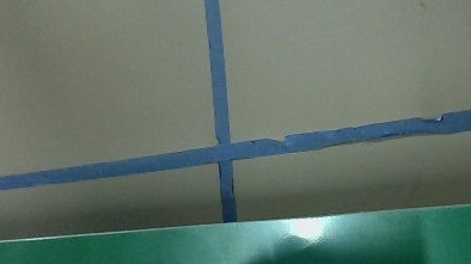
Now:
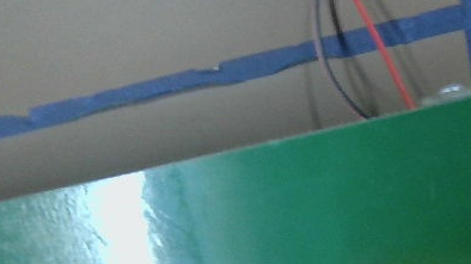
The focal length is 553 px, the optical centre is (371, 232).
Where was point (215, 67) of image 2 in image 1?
[438, 117]
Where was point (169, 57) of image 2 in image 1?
[400, 106]
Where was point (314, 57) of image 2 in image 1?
out of view
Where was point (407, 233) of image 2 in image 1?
out of view
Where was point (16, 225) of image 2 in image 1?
[286, 239]
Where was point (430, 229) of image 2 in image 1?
out of view
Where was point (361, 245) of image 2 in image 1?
out of view
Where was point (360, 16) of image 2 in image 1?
out of view
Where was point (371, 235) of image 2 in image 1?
out of view
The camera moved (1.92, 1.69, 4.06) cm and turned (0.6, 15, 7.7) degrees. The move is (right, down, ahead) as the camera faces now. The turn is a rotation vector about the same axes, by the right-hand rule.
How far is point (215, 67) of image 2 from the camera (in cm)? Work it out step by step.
In image 1: (438, 117)
Lens distortion: small
With the camera's turn undone = (438, 117) rotated by (-0.6, -15, -7.7) degrees = (277, 124)
Disparity in x = 277 - 215 = 62 px
Pixels from centre = 277 - 371 = -94 px
Depth = (focal length · move right - pixels from centre · move ahead) / disparity = (553 · 1.92 - (-94) · 4.06) / 62 = (1061.76 - (-381.64)) / 62 = 1443.4 / 62 = 23.3 cm
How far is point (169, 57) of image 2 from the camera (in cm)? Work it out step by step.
In image 1: (400, 106)
Lens distortion: small
With the camera's turn undone = (400, 106) rotated by (-0.6, -15, -7.7) degrees = (237, 116)
Disparity in x = 237 - 169 = 68 px
Pixels from centre = 237 - 371 = -134 px
Depth = (focal length · move right - pixels from centre · move ahead) / disparity = (553 · 1.92 - (-134) · 4.06) / 68 = (1061.76 - (-544.04)) / 68 = 1605.8 / 68 = 23.6 cm
